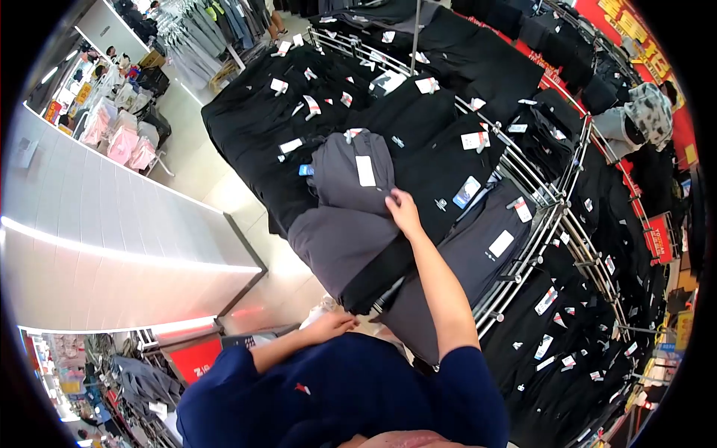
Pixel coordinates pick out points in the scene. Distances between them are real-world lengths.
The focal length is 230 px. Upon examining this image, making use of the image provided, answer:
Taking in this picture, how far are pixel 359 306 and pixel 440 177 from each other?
0.465 metres

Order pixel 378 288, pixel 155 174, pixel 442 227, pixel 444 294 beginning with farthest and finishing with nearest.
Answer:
pixel 155 174, pixel 442 227, pixel 378 288, pixel 444 294

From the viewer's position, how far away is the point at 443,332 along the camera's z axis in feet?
1.271

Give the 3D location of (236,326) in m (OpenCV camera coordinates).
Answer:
(-0.871, 0.747, 1.401)

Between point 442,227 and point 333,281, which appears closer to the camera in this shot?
point 333,281

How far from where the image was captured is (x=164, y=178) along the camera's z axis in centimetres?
171.5

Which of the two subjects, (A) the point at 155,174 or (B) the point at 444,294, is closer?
(B) the point at 444,294

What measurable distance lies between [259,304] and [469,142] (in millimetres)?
1527

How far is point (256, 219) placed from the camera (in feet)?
5.483

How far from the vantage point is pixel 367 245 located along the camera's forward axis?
2.156ft

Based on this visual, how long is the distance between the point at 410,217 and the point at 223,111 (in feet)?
3.044

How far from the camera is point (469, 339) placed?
0.350 metres

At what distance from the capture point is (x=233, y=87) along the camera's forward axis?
0.860 meters

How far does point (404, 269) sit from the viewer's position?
0.703m

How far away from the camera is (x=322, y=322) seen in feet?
1.621

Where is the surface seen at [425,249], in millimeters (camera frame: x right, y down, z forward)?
(158, 56, 497)

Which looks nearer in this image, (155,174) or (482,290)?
(482,290)

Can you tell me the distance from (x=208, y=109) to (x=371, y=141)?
0.807 metres

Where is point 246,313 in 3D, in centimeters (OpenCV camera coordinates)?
(-78.5, 63.6, 142.9)

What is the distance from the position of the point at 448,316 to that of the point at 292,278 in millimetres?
1197

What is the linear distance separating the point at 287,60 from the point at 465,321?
122.0 cm

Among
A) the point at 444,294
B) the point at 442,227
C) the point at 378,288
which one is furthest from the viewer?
the point at 442,227

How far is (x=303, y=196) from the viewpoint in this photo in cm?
72.9
